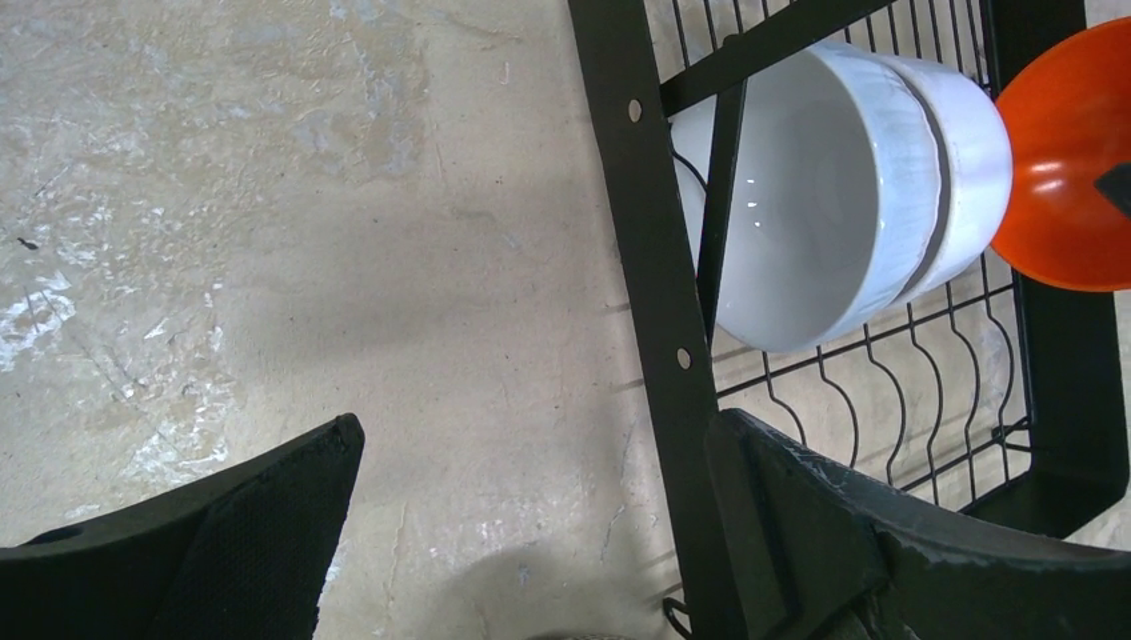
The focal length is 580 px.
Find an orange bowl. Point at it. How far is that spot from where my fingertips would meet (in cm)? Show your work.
Where the fingertips would meet: pixel (543, 422), depth ~ 14.8 cm
Orange bowl: pixel (1062, 239), depth ~ 26.7 cm
Forward = object depth - fingertip depth = 26.7 - 14.8 = 11.9 cm
Right of the fingertips ~ 23.8 cm
Down from the fingertips ~ -6.6 cm
Distance = sqrt(forward**2 + right**2 + down**2) = sqrt(11.9**2 + 23.8**2 + (-6.6)**2) = 27.4 cm
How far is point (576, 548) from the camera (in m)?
0.271
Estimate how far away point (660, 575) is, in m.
0.290
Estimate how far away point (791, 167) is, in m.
0.204
